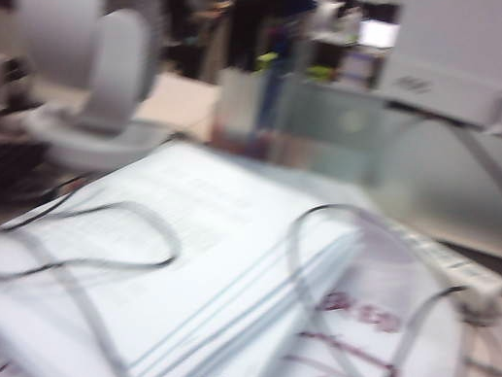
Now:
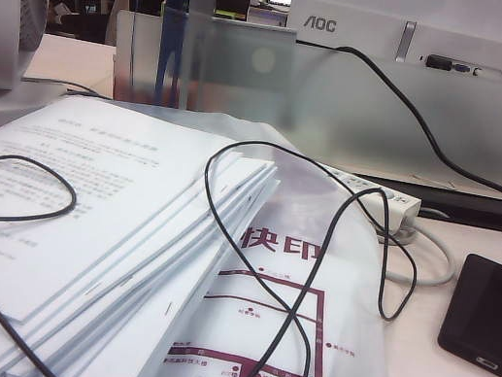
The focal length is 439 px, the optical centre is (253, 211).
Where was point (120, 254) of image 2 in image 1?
[213, 310]
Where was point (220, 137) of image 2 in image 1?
[307, 196]
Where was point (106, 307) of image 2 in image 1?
[199, 362]
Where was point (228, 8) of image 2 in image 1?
[319, 62]
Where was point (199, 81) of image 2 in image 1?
[289, 136]
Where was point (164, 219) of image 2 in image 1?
[252, 278]
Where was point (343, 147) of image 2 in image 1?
[425, 211]
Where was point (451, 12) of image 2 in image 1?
out of view
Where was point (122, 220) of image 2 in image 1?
[216, 275]
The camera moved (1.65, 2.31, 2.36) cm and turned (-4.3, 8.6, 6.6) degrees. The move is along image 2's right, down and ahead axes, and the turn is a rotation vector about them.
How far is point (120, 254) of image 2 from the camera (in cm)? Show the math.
In image 1: (213, 310)
Lens distortion: small
With the camera's turn undone = (213, 310) rotated by (4.3, -8.6, -6.6) degrees = (156, 286)
Shift in x = 156 − 120 = 36 px
Pixels from centre = 156 − 253 = -97 px
Depth = (focal length × move right − pixels from centre × move ahead) ÷ shift = (439 × 1.65 − (-97) × 2.36) ÷ 36 = (724.35 − (-228.92)) ÷ 36 = 953.27 ÷ 36 = 26.5 cm
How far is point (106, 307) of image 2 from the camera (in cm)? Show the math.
In image 1: (199, 362)
Lens distortion: small
With the camera's turn undone = (199, 362) rotated by (4.3, -8.6, -6.6) degrees = (149, 339)
Shift in x = 149 − 106 = 43 px
Pixels from centre = 149 − 253 = -104 px
Depth = (focal length × move right − pixels from centre × move ahead) ÷ shift = (439 × 1.65 − (-104) × 2.36) ÷ 43 = (724.35 − (-245.44)) ÷ 43 = 969.79 ÷ 43 = 22.6 cm
